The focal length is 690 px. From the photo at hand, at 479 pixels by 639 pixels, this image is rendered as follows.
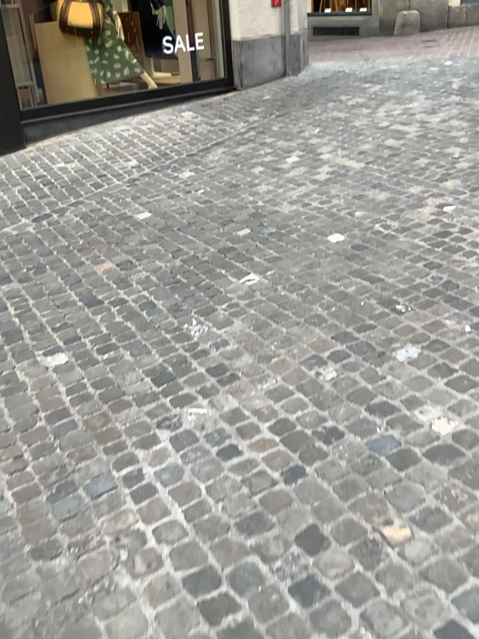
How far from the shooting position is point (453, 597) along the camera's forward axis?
1628mm

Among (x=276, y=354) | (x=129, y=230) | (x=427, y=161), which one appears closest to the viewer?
(x=276, y=354)

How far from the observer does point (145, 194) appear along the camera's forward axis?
5.02 metres

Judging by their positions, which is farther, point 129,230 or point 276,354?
point 129,230

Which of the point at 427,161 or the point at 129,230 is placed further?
the point at 427,161

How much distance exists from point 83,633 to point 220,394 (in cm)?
105

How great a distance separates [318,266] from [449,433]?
4.87ft

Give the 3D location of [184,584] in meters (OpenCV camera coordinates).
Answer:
(-0.14, 0.69, 1.81)

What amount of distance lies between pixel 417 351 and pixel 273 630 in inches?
51.4

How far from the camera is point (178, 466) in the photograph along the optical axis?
226 centimetres

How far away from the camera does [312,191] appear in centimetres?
455

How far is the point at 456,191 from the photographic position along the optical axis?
415cm

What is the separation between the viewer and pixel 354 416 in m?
2.32

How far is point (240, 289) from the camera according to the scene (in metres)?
3.38

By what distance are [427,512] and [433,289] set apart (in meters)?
1.40

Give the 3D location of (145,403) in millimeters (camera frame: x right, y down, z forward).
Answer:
(-354, 319, 2628)

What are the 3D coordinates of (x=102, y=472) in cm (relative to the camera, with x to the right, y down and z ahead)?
(-45, 51, 230)

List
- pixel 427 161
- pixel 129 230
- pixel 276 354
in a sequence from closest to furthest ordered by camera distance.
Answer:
1. pixel 276 354
2. pixel 129 230
3. pixel 427 161

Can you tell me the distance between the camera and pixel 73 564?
1944 mm

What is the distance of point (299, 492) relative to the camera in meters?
2.05

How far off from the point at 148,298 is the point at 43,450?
116 centimetres

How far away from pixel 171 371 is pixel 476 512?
136cm
